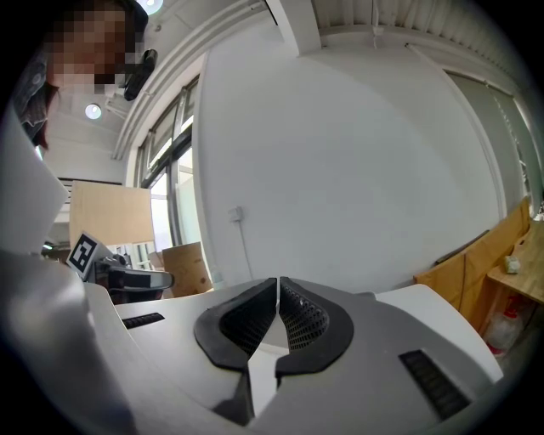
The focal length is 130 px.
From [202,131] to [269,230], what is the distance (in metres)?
1.094

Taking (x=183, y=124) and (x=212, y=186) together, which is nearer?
(x=212, y=186)

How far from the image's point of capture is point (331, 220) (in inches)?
23.90

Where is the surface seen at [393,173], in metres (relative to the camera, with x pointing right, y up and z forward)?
(0.579, 0.214, 0.488)

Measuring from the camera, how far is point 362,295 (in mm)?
383

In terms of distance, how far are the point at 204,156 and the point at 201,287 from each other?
3.548 ft

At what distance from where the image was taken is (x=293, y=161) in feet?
2.190

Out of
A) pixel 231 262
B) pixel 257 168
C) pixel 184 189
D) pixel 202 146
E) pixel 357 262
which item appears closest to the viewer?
pixel 357 262

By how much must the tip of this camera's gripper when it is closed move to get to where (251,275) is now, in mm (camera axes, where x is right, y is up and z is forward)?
(-158, -331, 675)

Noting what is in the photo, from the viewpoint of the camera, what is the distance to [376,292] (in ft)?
1.661

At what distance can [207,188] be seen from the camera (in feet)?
2.989

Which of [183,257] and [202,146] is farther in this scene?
[202,146]

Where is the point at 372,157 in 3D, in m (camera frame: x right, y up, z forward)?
(0.483, 0.298, 0.522)

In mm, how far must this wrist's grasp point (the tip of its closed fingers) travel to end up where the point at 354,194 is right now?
619

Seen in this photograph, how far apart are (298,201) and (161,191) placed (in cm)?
282.0

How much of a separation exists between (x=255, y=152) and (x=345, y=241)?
28.68 inches

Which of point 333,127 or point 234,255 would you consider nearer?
point 333,127

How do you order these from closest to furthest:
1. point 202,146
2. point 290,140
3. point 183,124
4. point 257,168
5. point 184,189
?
point 290,140 < point 257,168 < point 202,146 < point 184,189 < point 183,124

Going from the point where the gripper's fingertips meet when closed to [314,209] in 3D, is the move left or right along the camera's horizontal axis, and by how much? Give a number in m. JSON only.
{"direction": "right", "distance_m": 0.198}

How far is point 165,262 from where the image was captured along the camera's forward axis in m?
0.686

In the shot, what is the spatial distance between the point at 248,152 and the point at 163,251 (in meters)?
0.879

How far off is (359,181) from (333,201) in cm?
16.8

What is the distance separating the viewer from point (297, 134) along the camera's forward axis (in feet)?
2.145

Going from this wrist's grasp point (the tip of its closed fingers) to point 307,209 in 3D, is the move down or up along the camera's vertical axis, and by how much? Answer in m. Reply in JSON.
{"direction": "up", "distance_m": 0.090}

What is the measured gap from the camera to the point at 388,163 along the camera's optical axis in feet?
1.617

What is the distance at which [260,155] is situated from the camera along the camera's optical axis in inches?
29.12

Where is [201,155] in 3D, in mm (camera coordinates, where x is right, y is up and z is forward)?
(-647, 522, 946)
